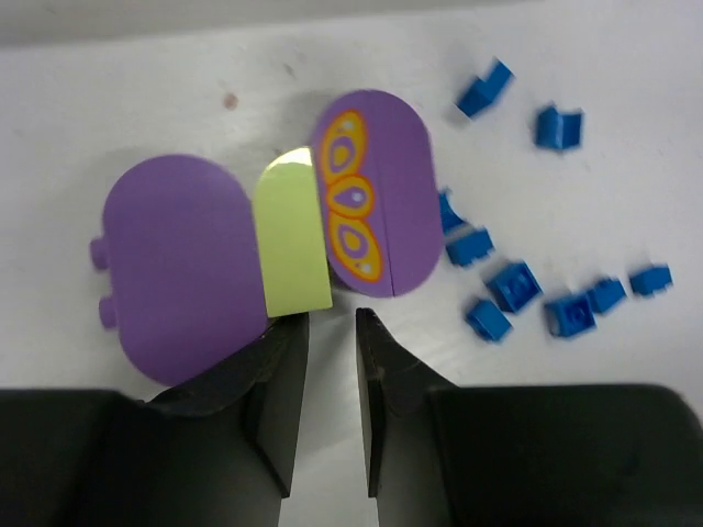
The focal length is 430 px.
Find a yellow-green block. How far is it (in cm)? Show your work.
Pixel: (287, 203)
Endpoints: (279, 158), (300, 311)
Size in pixels = √((300 − 279)² + (311 − 158)²) = 154 px
Physical size ≈ 4.5 cm
Distance = focal length × physical size ÷ size in pixels = 430 × 4.5 ÷ 154 = 12.6 cm
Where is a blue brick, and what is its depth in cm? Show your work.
Pixel: (513, 288)
Endpoints: (496, 300), (531, 274)
Size in pixels = √((531 − 496)² + (300 − 274)²) = 44 px
Physical size ≈ 1.8 cm
Distance = focal length × physical size ÷ size in pixels = 430 × 1.8 ÷ 44 = 17.6 cm
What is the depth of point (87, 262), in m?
0.13
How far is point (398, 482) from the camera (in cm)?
6.4
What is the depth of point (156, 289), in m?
0.11
